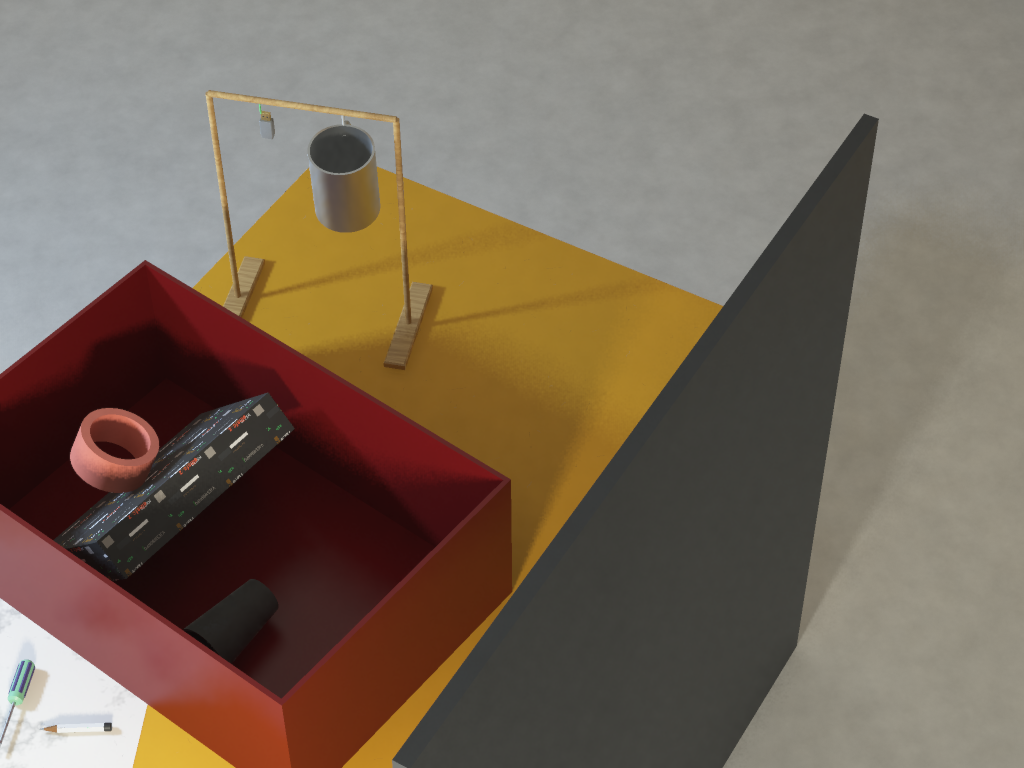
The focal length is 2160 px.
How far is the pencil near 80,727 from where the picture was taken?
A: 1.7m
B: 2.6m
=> B
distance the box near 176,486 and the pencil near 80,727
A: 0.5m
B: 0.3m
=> B
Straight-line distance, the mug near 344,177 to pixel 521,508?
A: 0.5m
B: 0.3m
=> A
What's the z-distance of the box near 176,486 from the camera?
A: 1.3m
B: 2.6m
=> B
